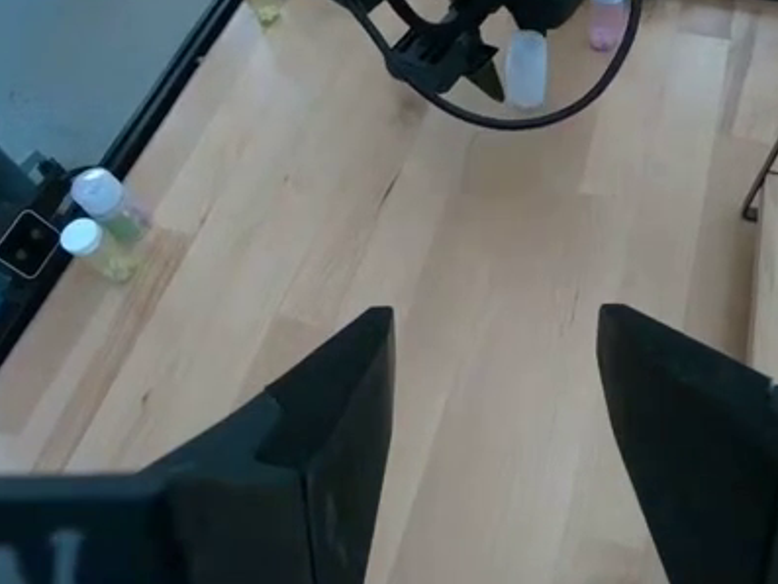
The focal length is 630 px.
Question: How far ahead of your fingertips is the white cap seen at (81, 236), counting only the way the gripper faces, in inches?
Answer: 12.8

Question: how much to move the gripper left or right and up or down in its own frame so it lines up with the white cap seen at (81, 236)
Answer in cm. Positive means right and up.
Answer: -27.4, -11.2

